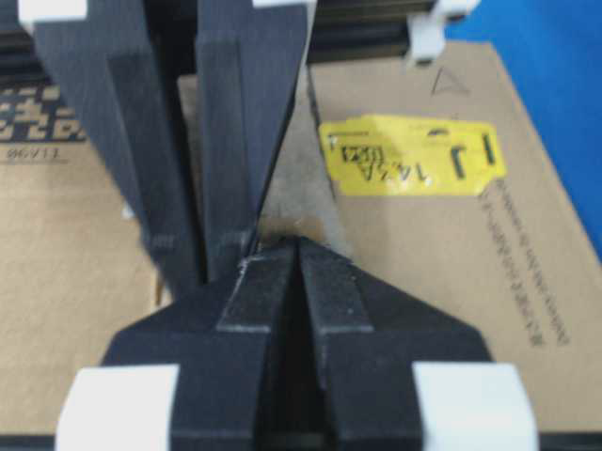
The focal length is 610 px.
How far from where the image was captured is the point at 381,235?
0.585ft

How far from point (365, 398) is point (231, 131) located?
0.071 m

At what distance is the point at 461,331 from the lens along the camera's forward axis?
9.7cm

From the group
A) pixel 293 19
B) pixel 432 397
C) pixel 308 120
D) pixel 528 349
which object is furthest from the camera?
pixel 308 120

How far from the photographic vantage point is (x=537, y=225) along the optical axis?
7.42 inches

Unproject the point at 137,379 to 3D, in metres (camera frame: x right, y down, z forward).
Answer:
(-0.022, 0.020, 0.083)

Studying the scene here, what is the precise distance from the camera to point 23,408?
145 mm

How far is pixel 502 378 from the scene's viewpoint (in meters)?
0.082

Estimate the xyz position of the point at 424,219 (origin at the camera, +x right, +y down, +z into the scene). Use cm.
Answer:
(3.8, -0.4, 18.4)

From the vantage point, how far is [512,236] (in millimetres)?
185

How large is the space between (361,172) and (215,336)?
0.106 meters

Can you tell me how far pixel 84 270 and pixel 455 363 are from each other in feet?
0.372

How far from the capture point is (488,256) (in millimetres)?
179

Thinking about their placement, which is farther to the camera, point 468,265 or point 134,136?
point 468,265

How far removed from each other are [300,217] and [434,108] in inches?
2.78

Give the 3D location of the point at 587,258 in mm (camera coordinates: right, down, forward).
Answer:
(87, 7, 183)

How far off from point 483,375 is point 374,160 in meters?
0.120

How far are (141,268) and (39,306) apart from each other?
0.028 metres

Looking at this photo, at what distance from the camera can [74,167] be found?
0.185 meters

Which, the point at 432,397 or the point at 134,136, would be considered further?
the point at 134,136

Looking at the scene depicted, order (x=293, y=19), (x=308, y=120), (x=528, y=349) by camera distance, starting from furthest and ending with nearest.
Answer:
(x=308, y=120) > (x=528, y=349) > (x=293, y=19)

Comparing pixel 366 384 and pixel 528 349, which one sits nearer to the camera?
pixel 366 384

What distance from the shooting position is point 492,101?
0.219 meters
